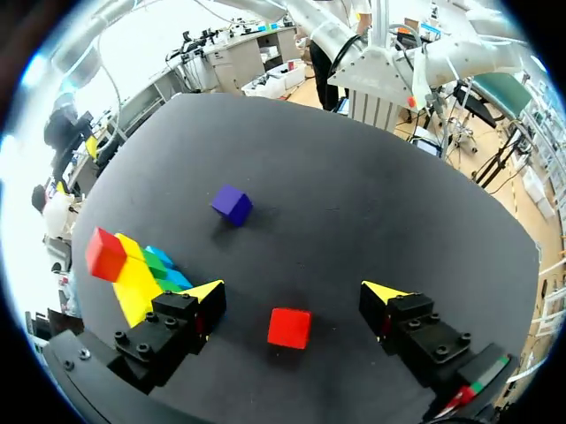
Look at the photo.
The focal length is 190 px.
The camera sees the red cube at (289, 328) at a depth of 0.126 m.
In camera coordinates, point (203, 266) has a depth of 0.191 m.
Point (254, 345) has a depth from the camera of 0.146 m.
